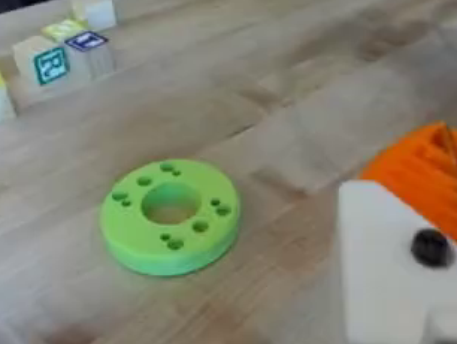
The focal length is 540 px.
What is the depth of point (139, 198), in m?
0.365
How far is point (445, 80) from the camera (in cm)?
54.7
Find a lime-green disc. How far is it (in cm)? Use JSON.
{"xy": [171, 211], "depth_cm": 37.6}
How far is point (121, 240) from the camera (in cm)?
33.9
